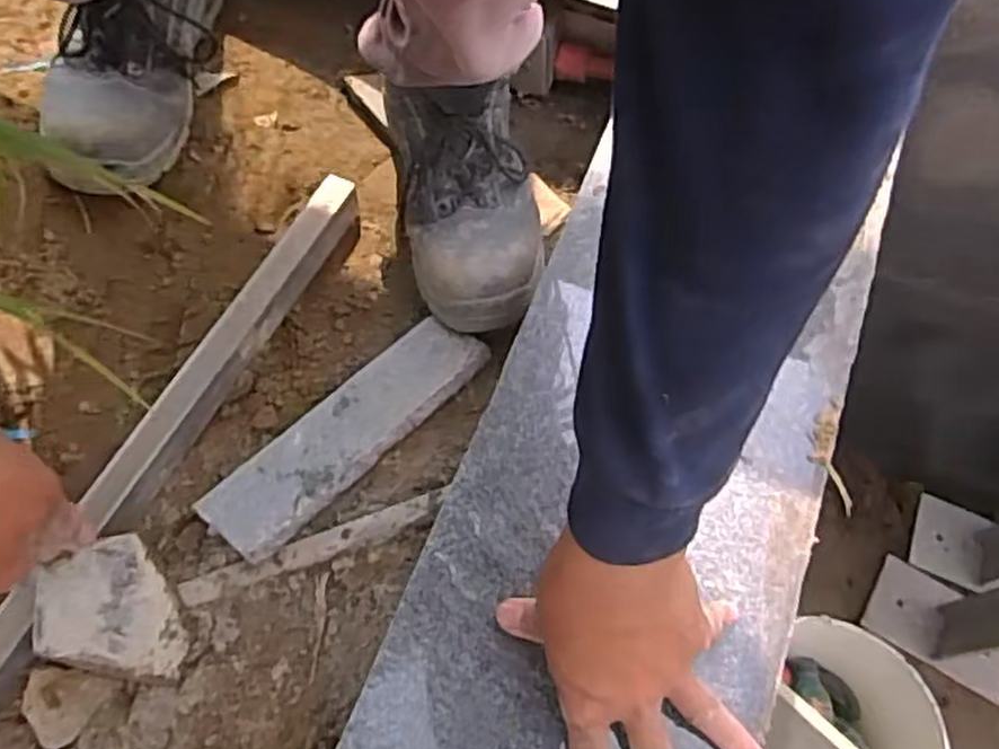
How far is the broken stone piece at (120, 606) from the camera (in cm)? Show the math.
Edge pixels: (32, 631), (188, 632)
Real span ≈ 10.2 cm
Span in the image = sqrt((188 - 32)^2 + (632 - 631)^2) = 156 px
Focal length ≈ 830 px
Depth = focal length * real span / span in the image = 830 * 10.2 / 156 = 54.3 cm
